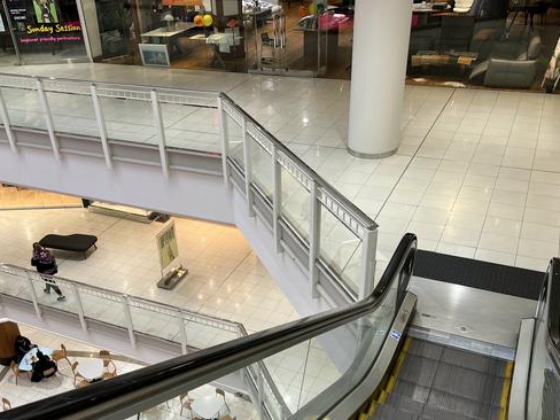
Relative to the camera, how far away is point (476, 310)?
4146mm

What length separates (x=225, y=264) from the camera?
14.2 m

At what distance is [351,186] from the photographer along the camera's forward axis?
628cm

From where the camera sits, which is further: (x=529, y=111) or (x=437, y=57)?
(x=437, y=57)

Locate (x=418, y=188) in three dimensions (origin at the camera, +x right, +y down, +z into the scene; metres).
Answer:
(1.58, -0.24, 6.21)

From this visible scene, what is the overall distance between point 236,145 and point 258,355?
169 inches

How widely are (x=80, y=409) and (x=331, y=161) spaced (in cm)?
595

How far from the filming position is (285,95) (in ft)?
31.3

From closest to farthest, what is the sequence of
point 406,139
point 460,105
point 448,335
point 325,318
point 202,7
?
point 325,318, point 448,335, point 406,139, point 460,105, point 202,7

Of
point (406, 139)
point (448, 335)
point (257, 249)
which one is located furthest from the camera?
point (406, 139)

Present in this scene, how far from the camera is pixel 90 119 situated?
280 inches

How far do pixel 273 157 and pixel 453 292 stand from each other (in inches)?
73.1

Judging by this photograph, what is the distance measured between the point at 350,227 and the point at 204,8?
908 cm

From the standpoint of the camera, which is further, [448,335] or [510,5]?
[510,5]

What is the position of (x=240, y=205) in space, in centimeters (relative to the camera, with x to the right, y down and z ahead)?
(-49, -5, 659)

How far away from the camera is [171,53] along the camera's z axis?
11.9 m

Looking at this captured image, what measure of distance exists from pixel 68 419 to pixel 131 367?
39.0 ft

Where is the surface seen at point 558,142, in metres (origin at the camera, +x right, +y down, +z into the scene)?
(3.72, -0.90, 7.37)

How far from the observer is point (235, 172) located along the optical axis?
20.7ft

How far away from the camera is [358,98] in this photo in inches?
269

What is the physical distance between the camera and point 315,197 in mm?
4016

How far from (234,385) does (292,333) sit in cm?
83

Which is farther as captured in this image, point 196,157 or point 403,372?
point 196,157
